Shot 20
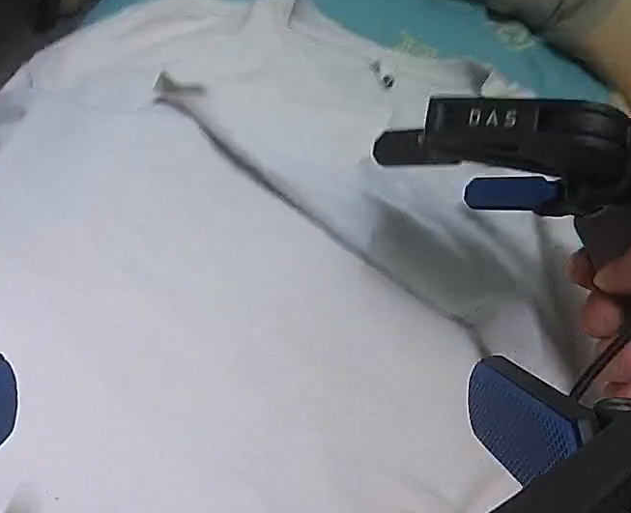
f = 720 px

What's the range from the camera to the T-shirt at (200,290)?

324 millimetres.

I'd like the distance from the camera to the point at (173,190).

361 millimetres.

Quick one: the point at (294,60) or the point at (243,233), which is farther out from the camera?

The point at (294,60).

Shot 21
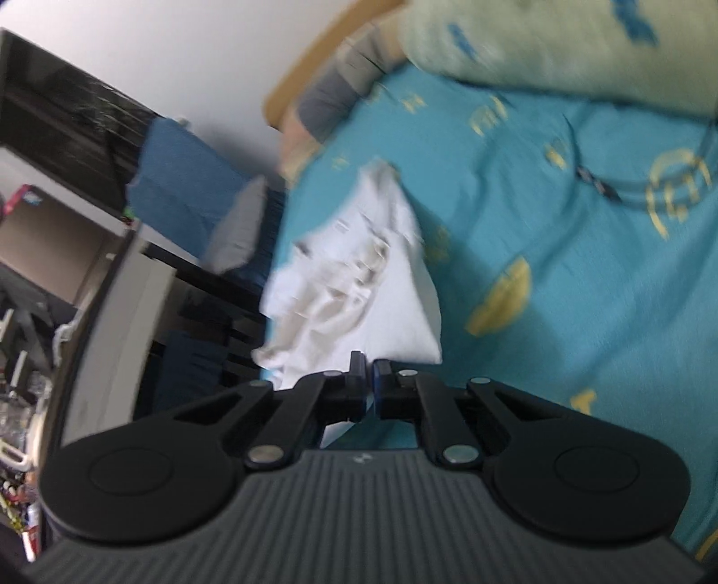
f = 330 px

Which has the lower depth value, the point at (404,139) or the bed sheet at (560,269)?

The bed sheet at (560,269).

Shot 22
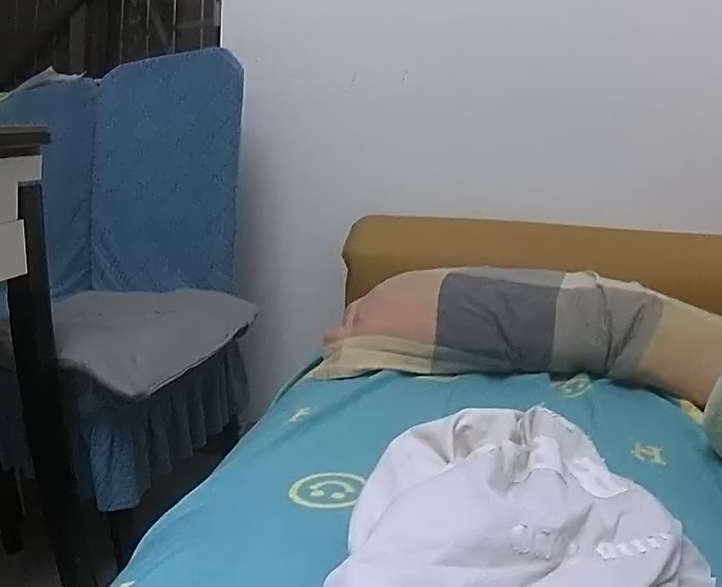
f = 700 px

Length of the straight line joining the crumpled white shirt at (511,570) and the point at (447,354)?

535 millimetres.

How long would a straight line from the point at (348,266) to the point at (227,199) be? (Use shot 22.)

252 millimetres.

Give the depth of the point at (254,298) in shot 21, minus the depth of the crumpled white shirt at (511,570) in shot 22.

677 millimetres.

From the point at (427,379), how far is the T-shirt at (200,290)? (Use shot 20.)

114 millimetres.

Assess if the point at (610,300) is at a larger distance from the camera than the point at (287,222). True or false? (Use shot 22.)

False.

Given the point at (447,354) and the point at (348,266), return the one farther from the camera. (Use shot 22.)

The point at (348,266).

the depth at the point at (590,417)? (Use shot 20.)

103 millimetres.

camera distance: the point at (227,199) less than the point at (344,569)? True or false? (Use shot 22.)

False.

